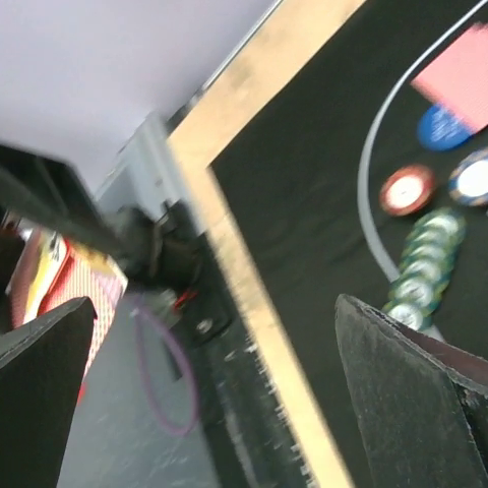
Tell me how far into the scene the point at <442, 126> sits, measured from the camera. Use a full sentence.
The z-distance from the camera to the point at <442, 126> is 38.8 centimetres.
Would the gripper have to move left or right to meet the point at <442, 126>? Use a full sentence.
Relative to the end effector, the point at <442, 126> falls on the right.
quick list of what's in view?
Round chip-like discs in red, blue and green, a pink square, a pale cable, a purple cable, black hardware, some colourful packaging-like material and the gripper fingers.
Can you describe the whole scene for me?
A wrist or gripper camera looks down at a black surface with a light wooden border, with dark gripper fingers at the bottom edges. On the black area are a pink square, a few round chip-like discs, a row of green ones and a pale cable. To the left, past the wood edge, there's black hardware, a purple cable and some colourful packaging-like material over a grey area.
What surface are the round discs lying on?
A black surface with a light wood border
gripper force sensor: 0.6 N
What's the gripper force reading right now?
0.6 N
